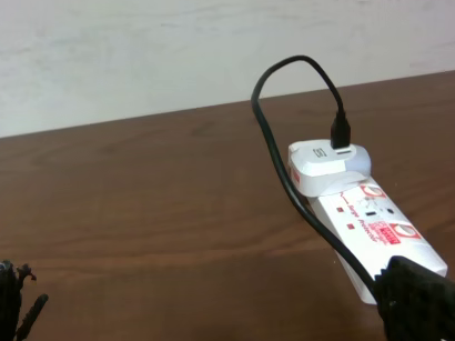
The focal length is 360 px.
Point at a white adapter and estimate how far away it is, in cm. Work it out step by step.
Pixel: (327, 170)
Endpoints: (290, 168), (370, 168)
Size in pixels = 370 - 290 = 80 px
True size: about 7.3 cm
Depth = focal length * true size / size in pixels = 360 * 7.3 / 80 = 32.9 cm
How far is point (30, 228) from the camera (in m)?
0.40
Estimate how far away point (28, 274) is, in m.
0.33
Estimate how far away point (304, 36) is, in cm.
55.7
